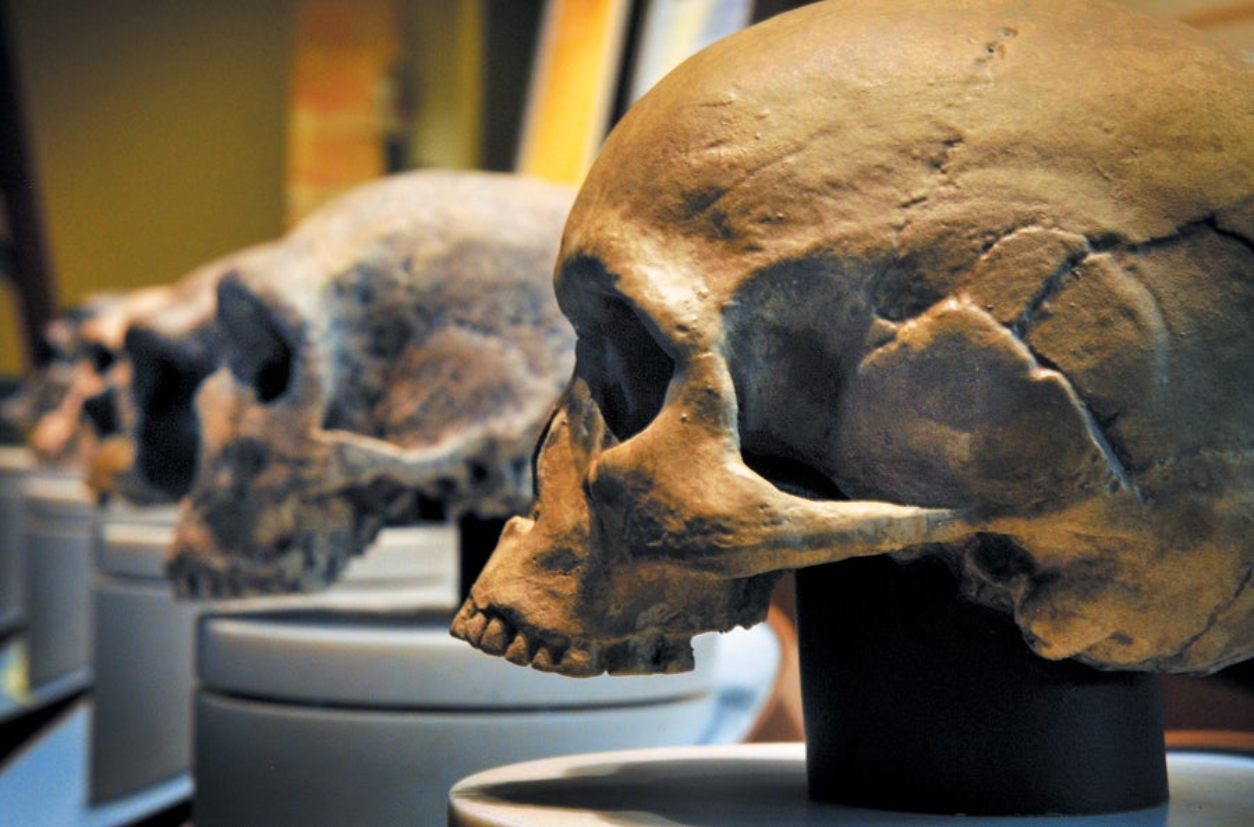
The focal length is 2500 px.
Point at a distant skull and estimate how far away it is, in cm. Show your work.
Position in the image: (378, 380)
Edge pixels: (190, 593), (545, 184)
Span in the image = sqrt((545 - 190)**2 + (593 - 184)**2) = 542 px
Physical span ~ 20.7 cm
Depth = focal length * physical span / span in the image = 2500 * 20.7 / 542 = 95.5 cm
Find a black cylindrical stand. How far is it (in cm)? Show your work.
Position in the image: (959, 705)
Edge pixels: (800, 643), (1165, 783)
Span in the image = sqrt((1165 - 800)**2 + (783 - 643)**2) = 391 px
Physical span ~ 11.1 cm
Depth = focal length * physical span / span in the image = 2500 * 11.1 / 391 = 71.0 cm
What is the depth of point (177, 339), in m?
1.125
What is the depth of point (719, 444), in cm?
67.0
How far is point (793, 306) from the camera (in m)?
0.673
